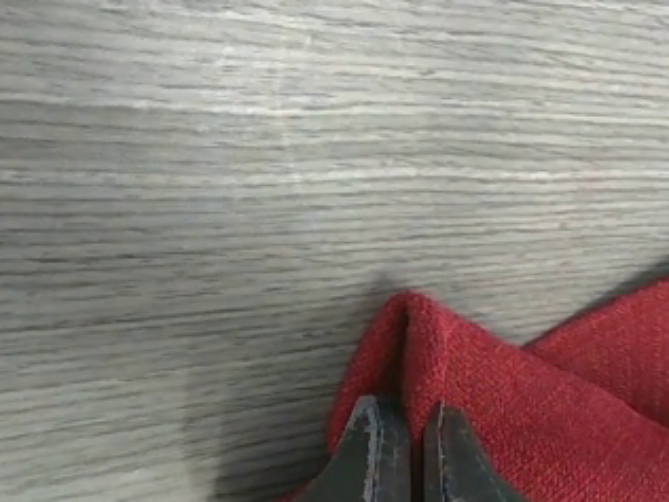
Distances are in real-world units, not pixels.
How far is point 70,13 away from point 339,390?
0.078m

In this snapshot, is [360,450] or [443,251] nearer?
[360,450]

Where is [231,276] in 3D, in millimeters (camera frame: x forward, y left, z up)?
(135, 16, -4)

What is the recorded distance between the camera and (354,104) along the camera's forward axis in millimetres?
135

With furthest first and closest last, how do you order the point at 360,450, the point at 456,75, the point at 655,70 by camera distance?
1. the point at 655,70
2. the point at 456,75
3. the point at 360,450

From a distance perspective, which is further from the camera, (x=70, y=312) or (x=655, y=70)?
(x=655, y=70)

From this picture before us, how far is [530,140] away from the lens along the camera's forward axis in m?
0.156

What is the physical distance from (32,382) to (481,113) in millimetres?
86

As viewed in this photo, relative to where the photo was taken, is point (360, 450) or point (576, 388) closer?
point (360, 450)

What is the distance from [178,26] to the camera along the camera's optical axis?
11.7 cm

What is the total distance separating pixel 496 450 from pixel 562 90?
0.069m

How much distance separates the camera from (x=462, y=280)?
0.161m

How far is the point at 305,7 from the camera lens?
0.409ft

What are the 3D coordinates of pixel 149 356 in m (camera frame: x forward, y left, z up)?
(0.133, 0.029, -0.017)

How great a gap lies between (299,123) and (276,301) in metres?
0.030

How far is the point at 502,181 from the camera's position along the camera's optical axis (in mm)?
157

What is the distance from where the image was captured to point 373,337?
0.152 meters

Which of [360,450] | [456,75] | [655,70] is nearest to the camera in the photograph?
[360,450]

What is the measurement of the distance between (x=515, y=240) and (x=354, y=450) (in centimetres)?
6.9

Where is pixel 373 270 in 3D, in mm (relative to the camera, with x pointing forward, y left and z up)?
(149, -7, -4)

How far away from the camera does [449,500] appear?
92 mm

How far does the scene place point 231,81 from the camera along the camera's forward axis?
0.124 m
